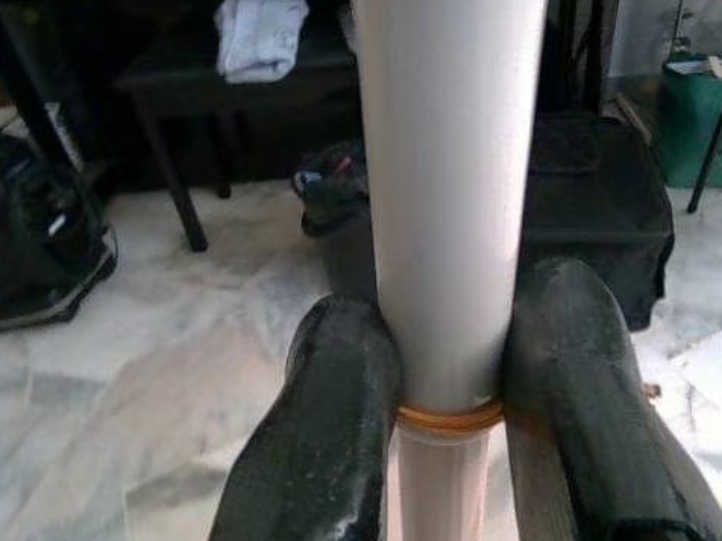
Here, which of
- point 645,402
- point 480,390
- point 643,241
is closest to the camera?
point 645,402

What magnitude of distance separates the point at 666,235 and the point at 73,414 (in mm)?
1116

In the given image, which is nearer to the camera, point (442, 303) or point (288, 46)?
point (442, 303)

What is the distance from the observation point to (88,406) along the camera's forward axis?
1182 mm

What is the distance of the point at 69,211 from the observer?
137.1 cm

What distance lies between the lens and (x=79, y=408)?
1182 millimetres

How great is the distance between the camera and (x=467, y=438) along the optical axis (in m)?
0.10

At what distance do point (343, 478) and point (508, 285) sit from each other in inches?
1.54

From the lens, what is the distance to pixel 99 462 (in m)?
1.07

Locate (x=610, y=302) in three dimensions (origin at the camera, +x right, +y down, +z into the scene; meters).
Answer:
(0.037, 0.005, 0.089)

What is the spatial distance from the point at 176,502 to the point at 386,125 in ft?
3.39

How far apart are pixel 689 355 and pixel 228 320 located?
3.041ft

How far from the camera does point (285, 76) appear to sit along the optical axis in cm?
123.2

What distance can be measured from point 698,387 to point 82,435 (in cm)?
110.0

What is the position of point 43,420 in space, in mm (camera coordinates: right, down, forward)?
(-597, 283, 1170)

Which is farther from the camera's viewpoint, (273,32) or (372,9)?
(273,32)

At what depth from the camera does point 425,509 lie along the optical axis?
0.12 metres

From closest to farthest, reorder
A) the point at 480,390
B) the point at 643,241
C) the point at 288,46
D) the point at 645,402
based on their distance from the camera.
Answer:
the point at 645,402 < the point at 480,390 < the point at 643,241 < the point at 288,46

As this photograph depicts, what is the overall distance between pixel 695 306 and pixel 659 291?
125 millimetres

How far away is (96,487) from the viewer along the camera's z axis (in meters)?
1.03

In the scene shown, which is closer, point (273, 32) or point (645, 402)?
point (645, 402)

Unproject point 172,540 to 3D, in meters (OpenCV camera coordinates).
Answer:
(-0.288, 0.412, 0.931)

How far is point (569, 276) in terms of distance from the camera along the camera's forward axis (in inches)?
3.72
